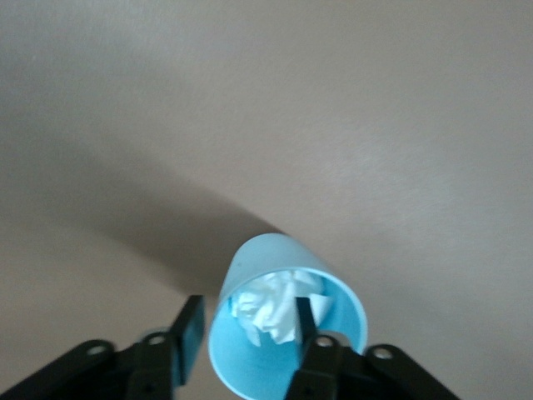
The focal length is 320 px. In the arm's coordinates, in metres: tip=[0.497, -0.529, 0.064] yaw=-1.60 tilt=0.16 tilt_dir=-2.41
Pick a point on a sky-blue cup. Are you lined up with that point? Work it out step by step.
Sky-blue cup: pixel (258, 372)
Where the gripper would land: (246, 299)
Error right in the picture ~ 0.004 m
Error up in the picture ~ -0.028 m
Picture right, in the arm's axes = (cos(yaw), sin(yaw)) = (cos(-1.60), sin(-1.60)) = (-0.029, -1.000)
Picture up, in the arm's axes = (-sin(yaw), cos(yaw)) = (1.000, -0.029)
Move = error right * picture right + error up * picture up = 0.004 * (-0.029, -1.000) + (-0.028) * (1.000, -0.029) = (-0.028, -0.003) m
New position = tip + move = (0.497, -0.529) + (-0.028, -0.003) = (0.469, -0.532) m
Distance to move = sqrt((-0.028)**2 + (-0.003)**2) = 0.028 m
Lined up (within 0.02 m)? 0.028 >= 0.02, so no
